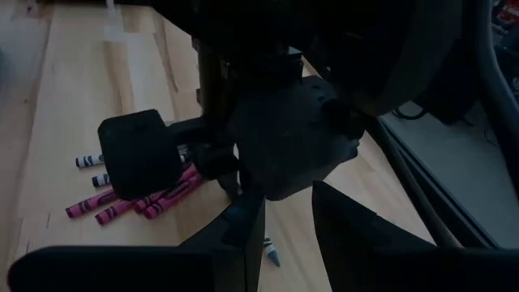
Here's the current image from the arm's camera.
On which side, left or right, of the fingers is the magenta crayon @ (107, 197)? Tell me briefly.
Left, that's it.
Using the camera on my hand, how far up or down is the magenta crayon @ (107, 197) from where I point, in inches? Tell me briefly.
Looks like 2.4 inches down.
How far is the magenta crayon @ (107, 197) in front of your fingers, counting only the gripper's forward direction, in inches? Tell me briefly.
Roughly 3.7 inches.
